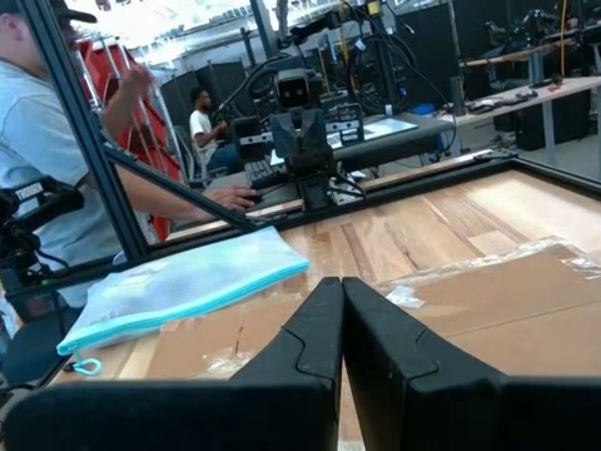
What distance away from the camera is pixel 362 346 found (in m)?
0.08

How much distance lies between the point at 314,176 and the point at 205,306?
0.33 metres

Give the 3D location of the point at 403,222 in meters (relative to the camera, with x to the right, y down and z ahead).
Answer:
(0.162, -0.005, 0.640)

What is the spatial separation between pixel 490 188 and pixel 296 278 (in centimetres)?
37.5

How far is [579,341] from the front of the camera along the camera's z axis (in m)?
0.31

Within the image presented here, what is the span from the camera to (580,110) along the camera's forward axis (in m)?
3.42

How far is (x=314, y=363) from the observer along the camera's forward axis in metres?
0.06

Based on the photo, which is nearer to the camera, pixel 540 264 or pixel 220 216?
pixel 540 264

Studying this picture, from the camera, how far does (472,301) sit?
0.40 meters

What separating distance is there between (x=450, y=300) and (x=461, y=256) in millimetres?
104

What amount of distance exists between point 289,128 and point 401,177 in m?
0.35

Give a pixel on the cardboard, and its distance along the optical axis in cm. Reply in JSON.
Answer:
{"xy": [535, 315], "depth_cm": 35.4}

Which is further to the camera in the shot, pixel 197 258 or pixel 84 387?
pixel 197 258

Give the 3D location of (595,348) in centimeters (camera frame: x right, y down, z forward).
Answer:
(22.3, 9.3, 30.3)

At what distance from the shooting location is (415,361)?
2.49 inches

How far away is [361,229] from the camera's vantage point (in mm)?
659

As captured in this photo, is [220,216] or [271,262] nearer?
[271,262]

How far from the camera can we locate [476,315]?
0.38m
